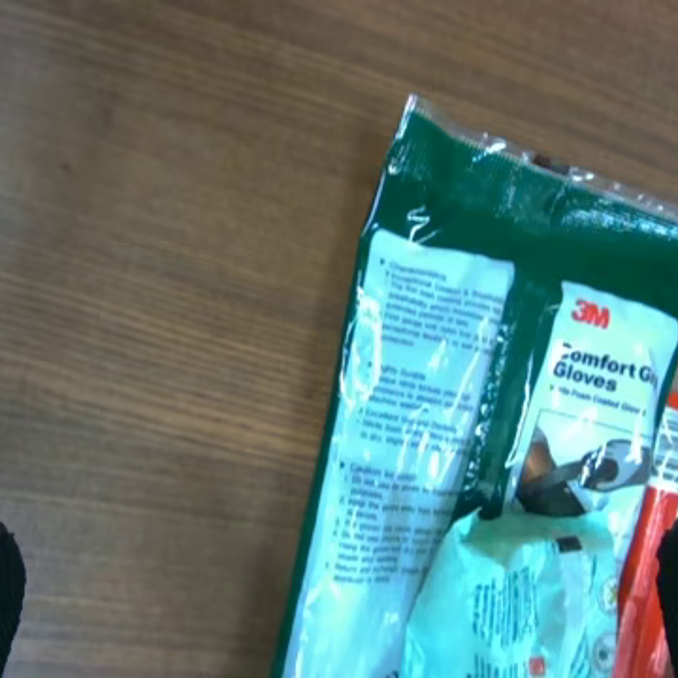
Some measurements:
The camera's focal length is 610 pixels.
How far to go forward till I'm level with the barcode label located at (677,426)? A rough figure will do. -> 5 in
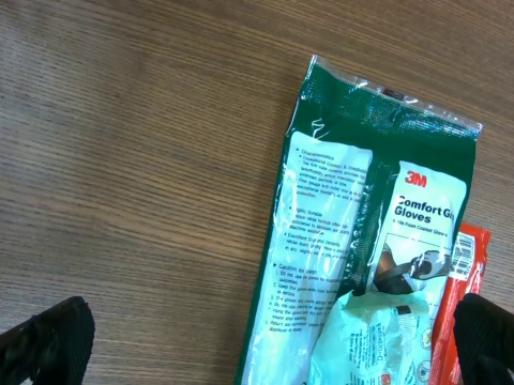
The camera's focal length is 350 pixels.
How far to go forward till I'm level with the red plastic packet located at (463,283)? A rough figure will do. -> 5 in
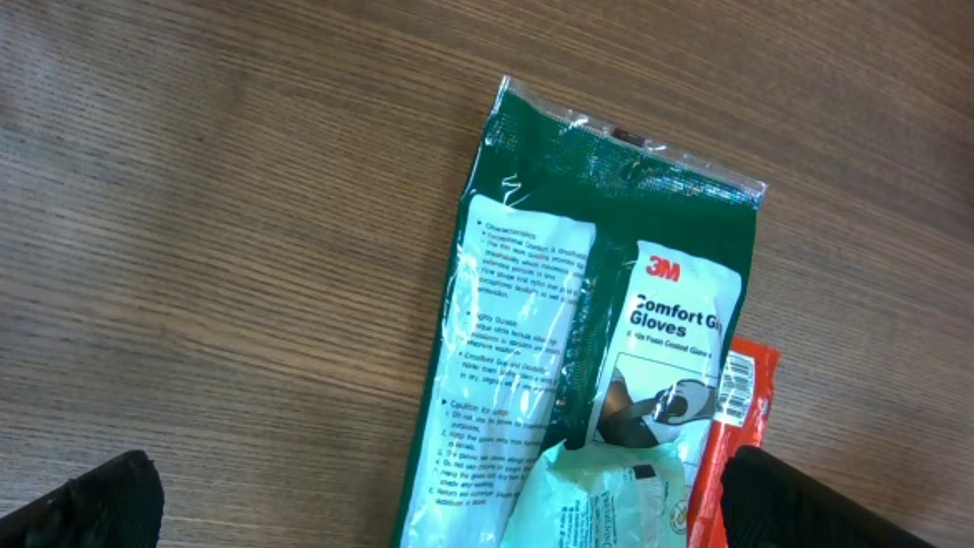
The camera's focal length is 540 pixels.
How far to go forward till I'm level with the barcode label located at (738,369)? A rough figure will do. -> 5 in
